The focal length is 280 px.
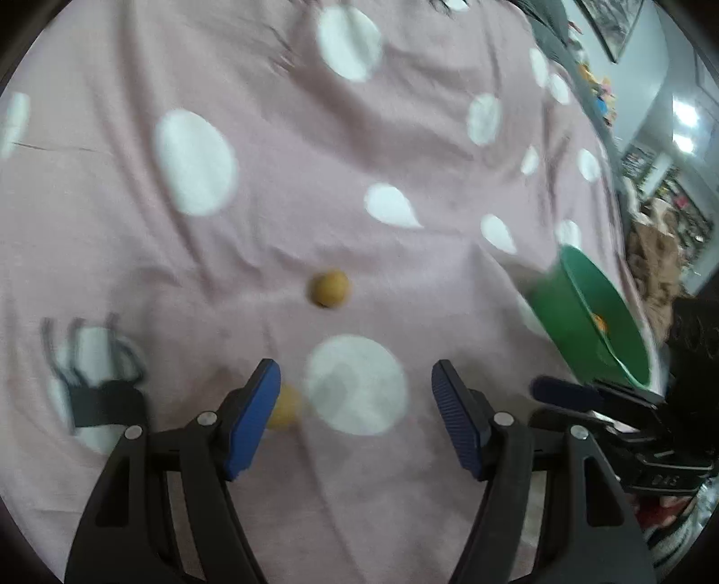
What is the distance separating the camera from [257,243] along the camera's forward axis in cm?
17.2

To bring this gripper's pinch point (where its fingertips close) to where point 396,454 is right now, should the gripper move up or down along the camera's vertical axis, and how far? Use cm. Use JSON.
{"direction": "down", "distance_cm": 6.4}

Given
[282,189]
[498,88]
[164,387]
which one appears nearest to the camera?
[164,387]

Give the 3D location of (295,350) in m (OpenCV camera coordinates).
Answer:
(-0.042, 0.037, 0.175)

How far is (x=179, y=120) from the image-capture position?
0.119m

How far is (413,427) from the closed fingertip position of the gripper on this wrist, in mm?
71

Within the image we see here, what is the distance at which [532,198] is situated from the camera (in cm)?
41.3

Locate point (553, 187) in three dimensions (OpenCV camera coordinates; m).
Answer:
(0.367, -0.201, 0.399)

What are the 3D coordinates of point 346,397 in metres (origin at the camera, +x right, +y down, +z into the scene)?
(-0.008, 0.065, 0.165)

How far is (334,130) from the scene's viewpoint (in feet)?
0.681

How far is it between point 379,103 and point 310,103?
0.200 feet

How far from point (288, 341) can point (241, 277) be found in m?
0.053

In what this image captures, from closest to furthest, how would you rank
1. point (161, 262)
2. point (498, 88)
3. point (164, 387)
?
point (164, 387)
point (161, 262)
point (498, 88)

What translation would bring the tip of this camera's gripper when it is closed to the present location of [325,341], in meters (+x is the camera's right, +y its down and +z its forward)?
(-0.023, -0.002, 0.056)

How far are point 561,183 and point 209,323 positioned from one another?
1.921 ft

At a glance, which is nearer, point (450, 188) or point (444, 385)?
point (444, 385)

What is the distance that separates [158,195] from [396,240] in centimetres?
18.3

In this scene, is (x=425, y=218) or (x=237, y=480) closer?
(x=237, y=480)

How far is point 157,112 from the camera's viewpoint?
0.107 metres

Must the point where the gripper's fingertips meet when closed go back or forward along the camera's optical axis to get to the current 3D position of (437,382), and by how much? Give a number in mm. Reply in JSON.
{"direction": "back", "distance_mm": 21}

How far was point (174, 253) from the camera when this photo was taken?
0.136 meters

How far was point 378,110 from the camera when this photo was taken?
204mm

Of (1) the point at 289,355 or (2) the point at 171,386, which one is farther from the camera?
(1) the point at 289,355

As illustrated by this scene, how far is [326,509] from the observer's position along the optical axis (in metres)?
0.115

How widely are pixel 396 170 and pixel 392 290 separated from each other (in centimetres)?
13.0

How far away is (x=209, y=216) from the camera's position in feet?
0.484

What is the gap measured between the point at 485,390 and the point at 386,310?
0.342 feet
